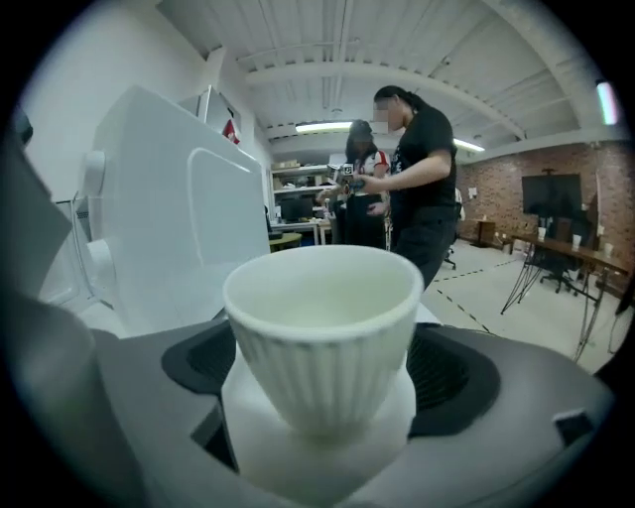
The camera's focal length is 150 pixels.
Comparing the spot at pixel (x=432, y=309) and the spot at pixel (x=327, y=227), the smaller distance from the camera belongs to the spot at pixel (x=432, y=309).
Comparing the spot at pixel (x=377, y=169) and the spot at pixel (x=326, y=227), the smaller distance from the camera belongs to the spot at pixel (x=377, y=169).
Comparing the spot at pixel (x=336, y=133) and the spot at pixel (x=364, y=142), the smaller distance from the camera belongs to the spot at pixel (x=364, y=142).
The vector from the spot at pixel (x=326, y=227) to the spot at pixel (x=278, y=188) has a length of 168 cm.
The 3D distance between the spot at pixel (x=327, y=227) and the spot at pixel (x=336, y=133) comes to 272 cm.
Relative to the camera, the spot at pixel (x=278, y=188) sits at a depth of 294 cm.
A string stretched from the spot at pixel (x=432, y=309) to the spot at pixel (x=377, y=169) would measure 149 cm.
